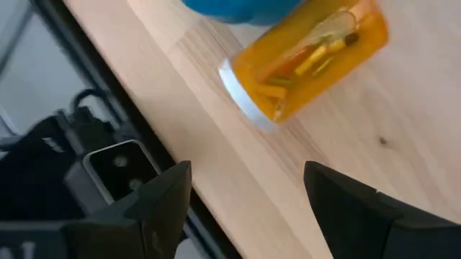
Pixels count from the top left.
Measured against the claw, the orange pill bottle near 310,53 lies right.
In the wrist camera image, pointing straight at the orange pill bottle near 310,53 requires the gripper to move up.
